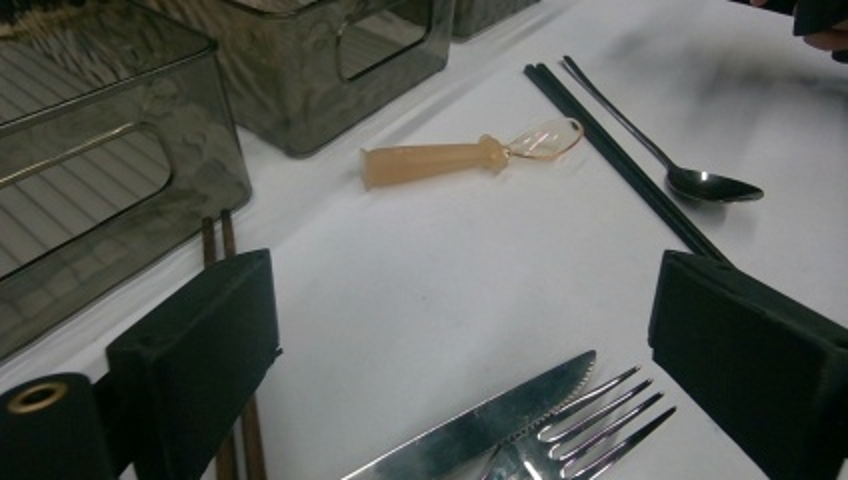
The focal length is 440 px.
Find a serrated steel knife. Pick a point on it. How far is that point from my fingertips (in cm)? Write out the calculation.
Where the fingertips would meet: at (460, 268), depth ≈ 11.4 cm
Serrated steel knife: at (481, 421), depth ≈ 14.9 cm
Ahead = object depth - fingertip depth = 14.9 - 11.4 = 3.5 cm
Right of the fingertips ≈ 1.0 cm
Down from the fingertips ≈ 5.5 cm
Distance = √(ahead² + right² + down²) = √(3.5² + 1.0² + 5.5²) = 6.6 cm
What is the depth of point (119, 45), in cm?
21.0
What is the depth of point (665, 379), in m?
0.170
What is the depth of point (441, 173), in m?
0.236
